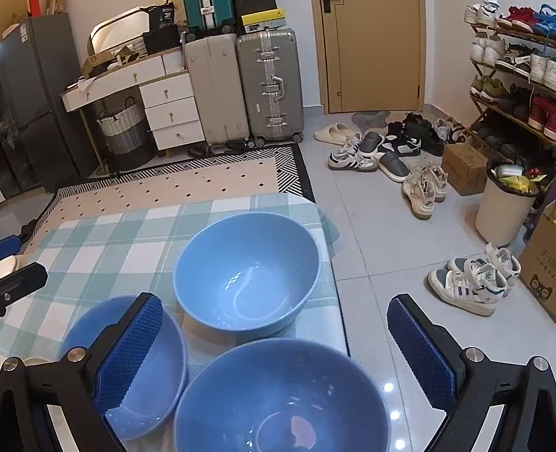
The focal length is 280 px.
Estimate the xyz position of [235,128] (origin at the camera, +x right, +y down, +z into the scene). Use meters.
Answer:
(-0.298, -0.685, 1.844)

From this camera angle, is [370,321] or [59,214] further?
[59,214]

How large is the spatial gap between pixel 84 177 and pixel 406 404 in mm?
2649

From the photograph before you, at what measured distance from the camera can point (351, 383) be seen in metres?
0.22

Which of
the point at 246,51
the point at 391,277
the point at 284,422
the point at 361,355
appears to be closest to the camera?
the point at 284,422

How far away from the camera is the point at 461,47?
151.8 centimetres

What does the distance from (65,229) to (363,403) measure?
31.59 inches

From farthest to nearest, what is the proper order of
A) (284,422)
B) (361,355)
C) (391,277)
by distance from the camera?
(391,277) → (361,355) → (284,422)

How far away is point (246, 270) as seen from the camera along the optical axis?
1.348ft

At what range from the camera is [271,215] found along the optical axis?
15.47 inches

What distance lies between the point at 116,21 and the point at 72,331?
2370 millimetres

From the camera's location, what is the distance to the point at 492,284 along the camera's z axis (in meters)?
0.70

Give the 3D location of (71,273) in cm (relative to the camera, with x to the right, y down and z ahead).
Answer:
(-45.9, 10.8, 47.8)

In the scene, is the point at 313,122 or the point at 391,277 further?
the point at 313,122

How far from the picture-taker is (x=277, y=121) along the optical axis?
5.918 ft

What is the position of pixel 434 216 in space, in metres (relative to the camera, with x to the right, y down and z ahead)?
(0.769, -0.045, 1.191)

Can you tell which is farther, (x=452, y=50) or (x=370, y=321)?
(x=452, y=50)

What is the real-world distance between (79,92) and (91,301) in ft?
6.32

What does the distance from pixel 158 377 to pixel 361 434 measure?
25.6 cm

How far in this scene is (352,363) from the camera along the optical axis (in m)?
0.23

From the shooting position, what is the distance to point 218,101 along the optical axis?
1.70m

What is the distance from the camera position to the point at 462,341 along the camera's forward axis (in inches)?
28.28

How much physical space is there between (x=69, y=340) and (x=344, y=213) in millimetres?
1201
